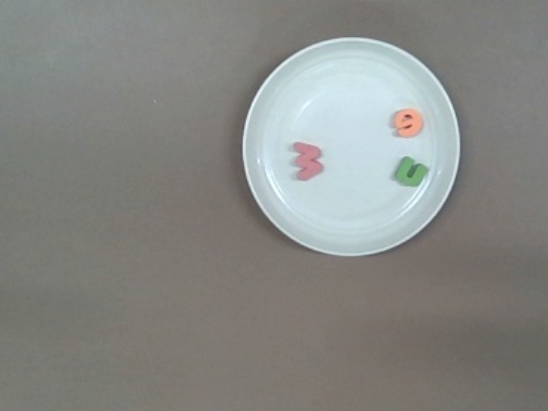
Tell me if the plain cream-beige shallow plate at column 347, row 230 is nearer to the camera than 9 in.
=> No.
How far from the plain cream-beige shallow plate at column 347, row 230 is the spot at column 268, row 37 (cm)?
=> 19.4 cm.
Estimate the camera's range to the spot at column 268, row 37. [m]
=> 0.538 m.
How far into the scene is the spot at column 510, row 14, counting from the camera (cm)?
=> 52.0 cm.
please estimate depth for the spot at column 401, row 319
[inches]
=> 22.5 in.
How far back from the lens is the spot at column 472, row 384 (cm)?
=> 57.7 cm.
